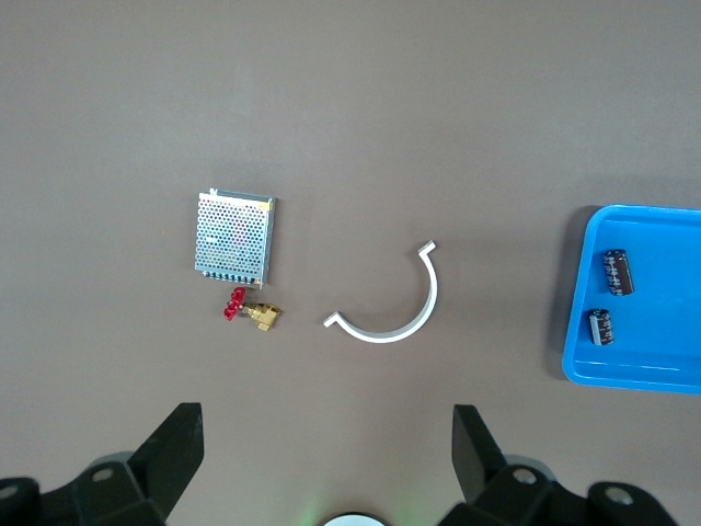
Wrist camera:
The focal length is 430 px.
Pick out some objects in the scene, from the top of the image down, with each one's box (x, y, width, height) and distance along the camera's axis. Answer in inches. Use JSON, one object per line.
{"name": "metal power supply", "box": [195, 188, 81, 100], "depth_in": 23.3}
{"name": "blue plastic tray", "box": [563, 205, 138, 188], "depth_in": 24.9}
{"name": "white curved handle", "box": [323, 240, 115, 103], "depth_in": 24.8}
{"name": "black cylindrical capacitor", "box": [602, 249, 32, 47], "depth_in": 23.0}
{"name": "brass valve", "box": [241, 304, 40, 27], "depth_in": 24.8}
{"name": "black cylindrical capacitor", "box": [589, 309, 24, 36], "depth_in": 23.6}

